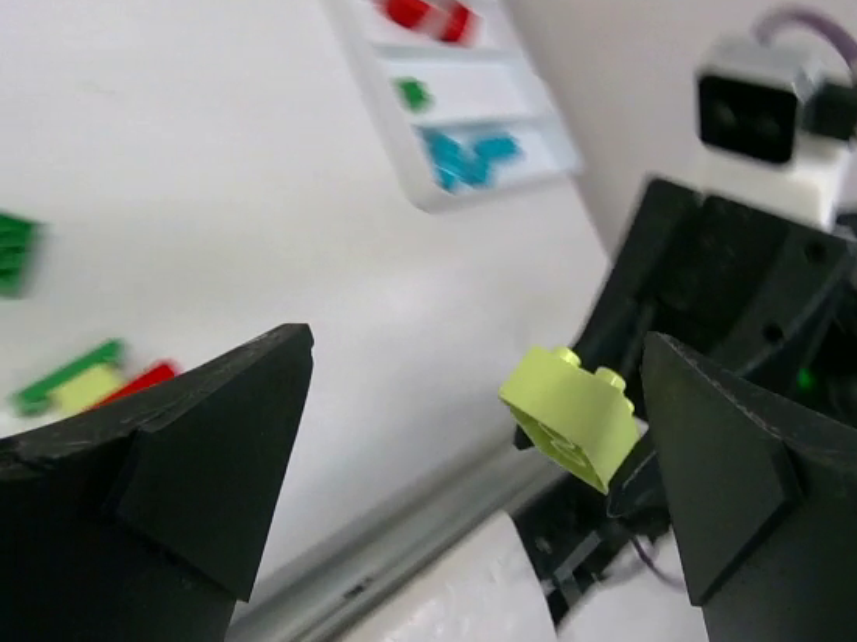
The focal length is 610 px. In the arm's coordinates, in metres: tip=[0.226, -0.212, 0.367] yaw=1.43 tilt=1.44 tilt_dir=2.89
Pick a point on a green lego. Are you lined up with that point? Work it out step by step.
Green lego: pixel (33, 400)
Going straight down, the gripper lands at: (118, 506)
Offset right in the picture ~ -0.065 m
Offset up in the picture ~ 0.048 m
Picture right, in the arm's axes = (cos(yaw), sin(yaw)) = (cos(1.43), sin(1.43)) = (0.140, 0.990)
Picture up, in the arm's axes = (-sin(yaw), cos(yaw)) = (-0.990, 0.140)
Move = offset right * picture right + offset up * picture up = -0.065 * (0.140, 0.990) + 0.048 * (-0.990, 0.140) = (-0.057, -0.058) m
Target = tip + move = (0.226, -0.212) + (-0.057, -0.058) = (0.169, -0.270) m
Length of the move = sqrt((-0.057)**2 + (-0.058)**2) = 0.081 m
Lined up (within 0.02 m)? 0.081 >= 0.02, so no
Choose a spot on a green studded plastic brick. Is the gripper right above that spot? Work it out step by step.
Green studded plastic brick: pixel (576, 412)
Going straight down, the gripper lands at: (118, 506)
Offset right in the picture ~ 0.042 m
Offset up in the picture ~ -0.008 m (measured parallel to the ground, though from here the point appears above the landing spot)
Picture right, in the arm's axes = (cos(yaw), sin(yaw)) = (cos(1.43), sin(1.43)) = (0.140, 0.990)
Picture up, in the arm's axes = (-sin(yaw), cos(yaw)) = (-0.990, 0.140)
Move = offset right * picture right + offset up * picture up = 0.042 * (0.140, 0.990) + (-0.008) * (-0.990, 0.140) = (0.014, 0.040) m
Target = tip + move = (0.226, -0.212) + (0.014, 0.040) = (0.240, -0.172) m
Length of the move = sqrt(0.014**2 + 0.040**2) = 0.042 m
Lined up (within 0.02 m)? 0.042 >= 0.02, so no
